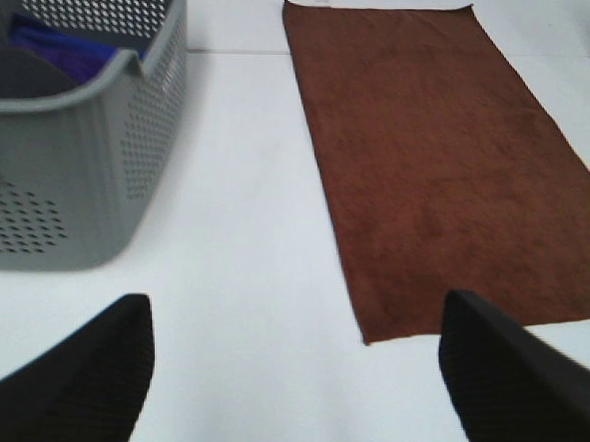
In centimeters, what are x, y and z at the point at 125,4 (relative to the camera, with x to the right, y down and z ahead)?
(-19.4, -24.8, 55.7)

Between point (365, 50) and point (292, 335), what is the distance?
1.495 feet

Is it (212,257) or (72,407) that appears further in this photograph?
(212,257)

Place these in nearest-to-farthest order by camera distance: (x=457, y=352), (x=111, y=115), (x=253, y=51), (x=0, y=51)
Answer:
(x=457, y=352) → (x=111, y=115) → (x=0, y=51) → (x=253, y=51)

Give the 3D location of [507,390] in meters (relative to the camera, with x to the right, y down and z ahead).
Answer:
(0.038, 0.030, 0.091)

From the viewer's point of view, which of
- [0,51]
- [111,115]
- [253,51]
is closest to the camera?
[111,115]

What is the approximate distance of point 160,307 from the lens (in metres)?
0.409

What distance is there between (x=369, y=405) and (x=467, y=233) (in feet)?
0.694

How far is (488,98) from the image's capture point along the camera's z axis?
661 millimetres

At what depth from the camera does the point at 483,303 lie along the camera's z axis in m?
0.111

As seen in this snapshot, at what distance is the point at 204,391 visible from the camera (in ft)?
1.221

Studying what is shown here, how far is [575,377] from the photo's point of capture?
0.267 ft

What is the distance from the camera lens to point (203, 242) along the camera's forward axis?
45.5 cm

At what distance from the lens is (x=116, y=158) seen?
34.8 cm

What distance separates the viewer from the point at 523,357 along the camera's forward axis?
88mm

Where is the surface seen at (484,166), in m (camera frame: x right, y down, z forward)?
(0.220, -0.064, 0.571)

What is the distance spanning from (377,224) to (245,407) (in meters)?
0.218

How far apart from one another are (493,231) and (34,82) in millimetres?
458

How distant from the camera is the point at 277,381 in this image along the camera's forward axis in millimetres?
384

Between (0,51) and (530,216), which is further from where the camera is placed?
(530,216)

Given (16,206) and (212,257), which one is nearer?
(16,206)

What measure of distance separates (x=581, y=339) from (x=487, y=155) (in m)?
0.231

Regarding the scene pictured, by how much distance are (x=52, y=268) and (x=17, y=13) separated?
332 millimetres
